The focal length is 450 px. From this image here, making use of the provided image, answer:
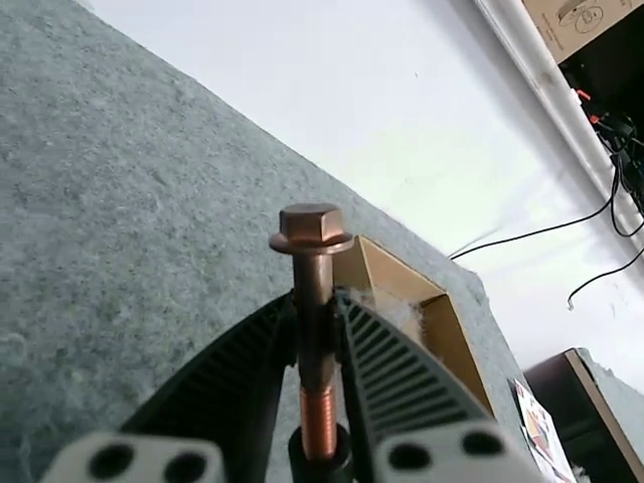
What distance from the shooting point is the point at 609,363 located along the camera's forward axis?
1271 millimetres

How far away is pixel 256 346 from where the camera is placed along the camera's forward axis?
0.110 m

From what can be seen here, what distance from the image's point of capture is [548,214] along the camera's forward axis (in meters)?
0.752

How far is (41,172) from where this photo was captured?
0.246 m

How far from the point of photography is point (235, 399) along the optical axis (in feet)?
0.303

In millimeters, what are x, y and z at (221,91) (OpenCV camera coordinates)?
(-101, -153, 462)

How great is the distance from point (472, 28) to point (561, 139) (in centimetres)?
24.5

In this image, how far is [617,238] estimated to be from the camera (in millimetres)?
830

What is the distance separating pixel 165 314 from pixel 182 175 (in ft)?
0.423

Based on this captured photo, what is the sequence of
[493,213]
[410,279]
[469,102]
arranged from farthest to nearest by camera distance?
1. [493,213]
2. [469,102]
3. [410,279]

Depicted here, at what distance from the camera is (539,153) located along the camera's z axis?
640 mm

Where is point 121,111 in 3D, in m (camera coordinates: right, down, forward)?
(-0.145, -0.095, 0.331)

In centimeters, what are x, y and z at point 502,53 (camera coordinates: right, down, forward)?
(20.2, -20.9, 50.7)

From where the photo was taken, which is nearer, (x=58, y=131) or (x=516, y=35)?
(x=58, y=131)

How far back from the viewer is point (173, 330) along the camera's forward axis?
0.246m

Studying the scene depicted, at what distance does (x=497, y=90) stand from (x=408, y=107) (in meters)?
0.112

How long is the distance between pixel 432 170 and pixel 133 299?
0.471 metres

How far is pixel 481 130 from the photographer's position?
58.5 cm

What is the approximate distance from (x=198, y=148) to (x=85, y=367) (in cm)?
22.5

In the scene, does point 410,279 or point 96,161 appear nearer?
point 96,161

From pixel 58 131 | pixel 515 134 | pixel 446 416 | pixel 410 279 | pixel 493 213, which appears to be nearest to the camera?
pixel 446 416
